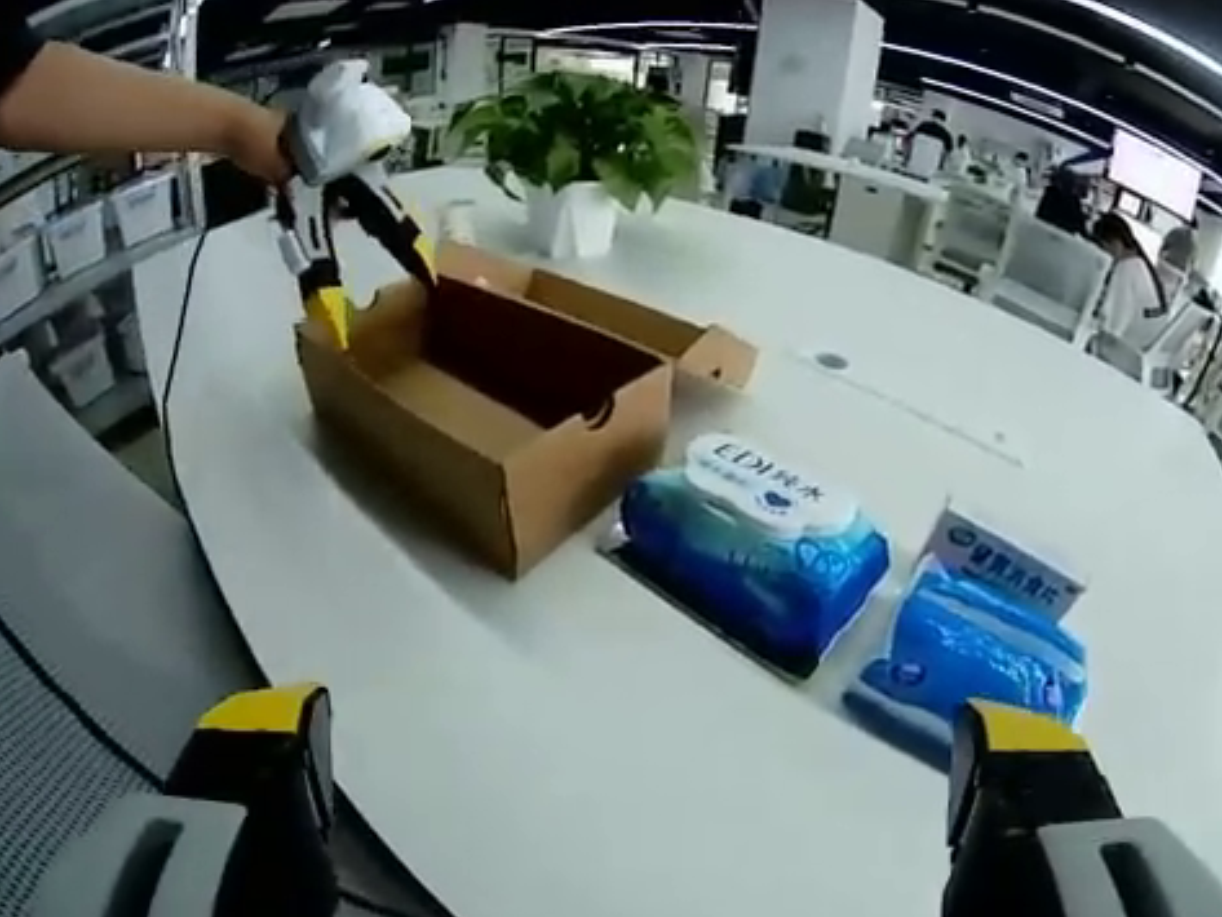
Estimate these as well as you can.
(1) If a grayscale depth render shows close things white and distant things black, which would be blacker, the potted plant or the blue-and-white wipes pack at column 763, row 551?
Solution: the potted plant
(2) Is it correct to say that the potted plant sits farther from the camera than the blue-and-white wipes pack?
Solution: yes
